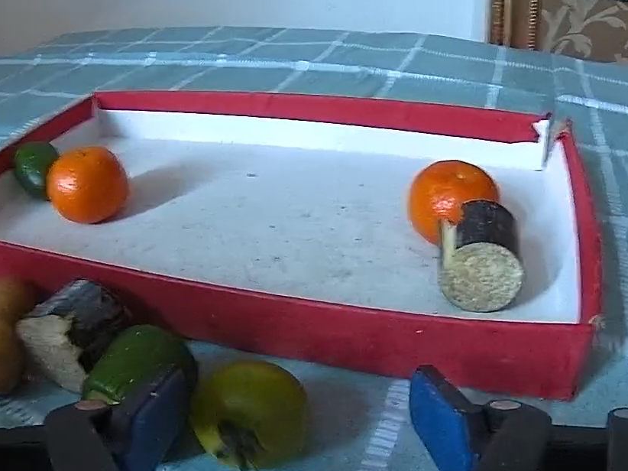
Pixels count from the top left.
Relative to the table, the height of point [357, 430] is 0.0 centimeters.
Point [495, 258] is 2.8 centimeters above the table.
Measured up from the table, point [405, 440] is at 0.0 centimeters.
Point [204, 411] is 2.3 centimeters above the table.
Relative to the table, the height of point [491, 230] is 3.4 centimeters.
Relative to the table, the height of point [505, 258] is 2.8 centimeters.
